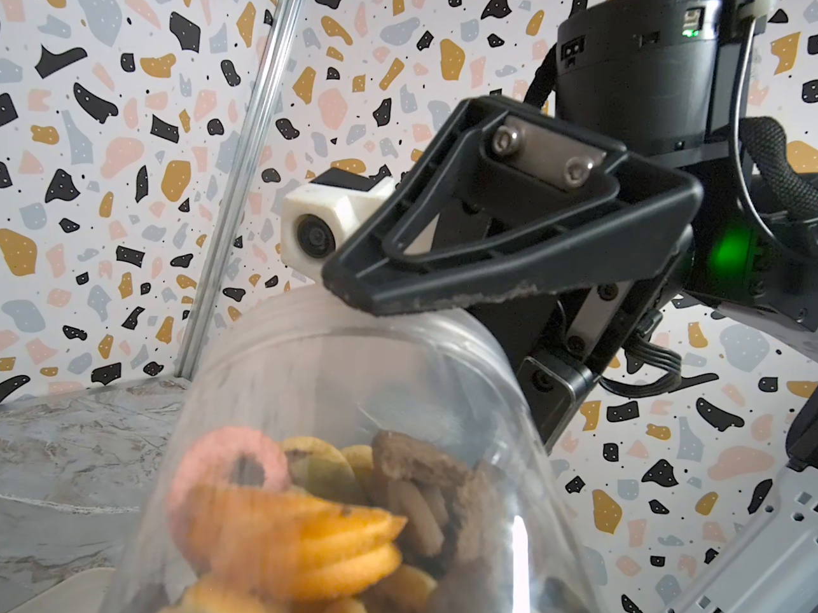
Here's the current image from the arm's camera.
How far from the tips of my gripper is the jar at 350,571? 4.4 cm.
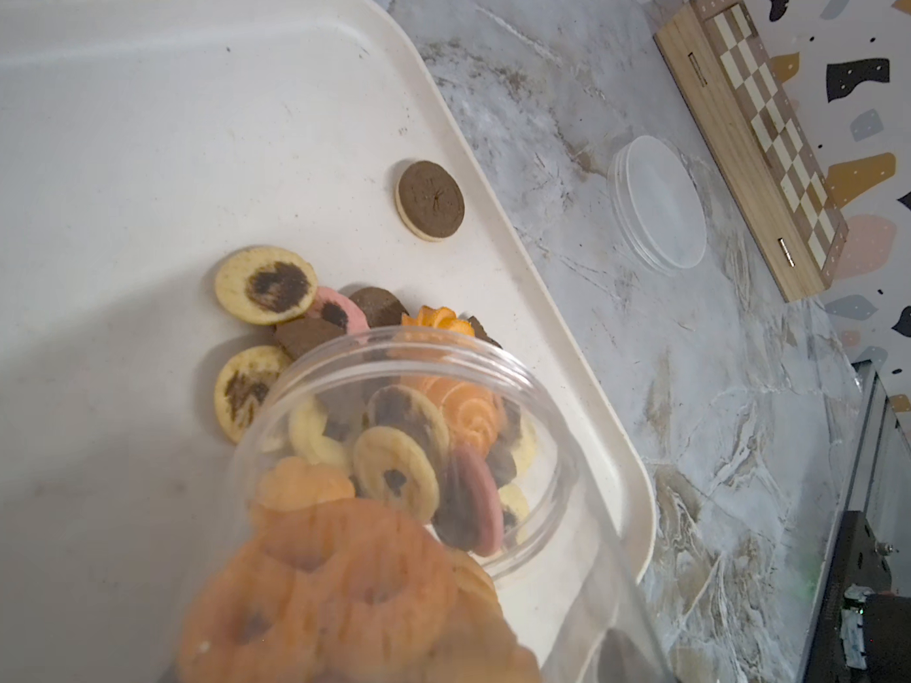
How far from the tips of my gripper is the wooden chessboard at 707,40? 44.0 cm.
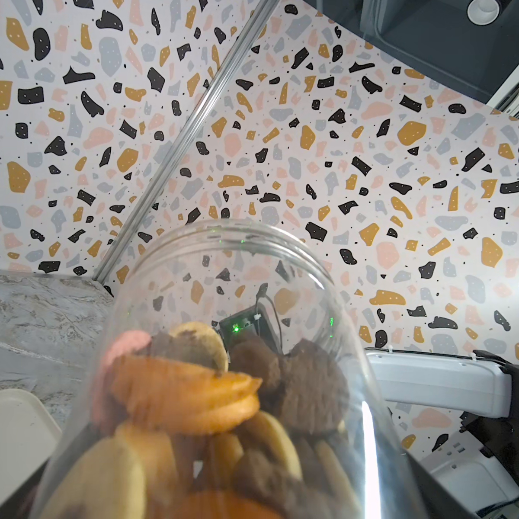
How far from the tips of my gripper is the jar at 230,417? 4.2 cm.
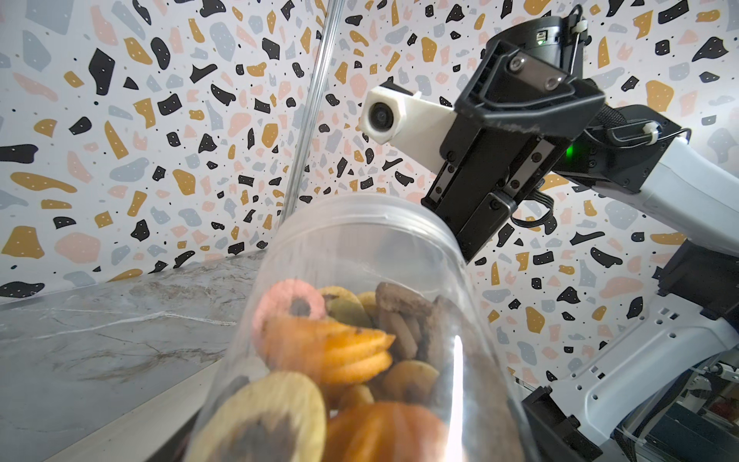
How far from the tips of my gripper is the jar at 306,369? 5.3 cm.
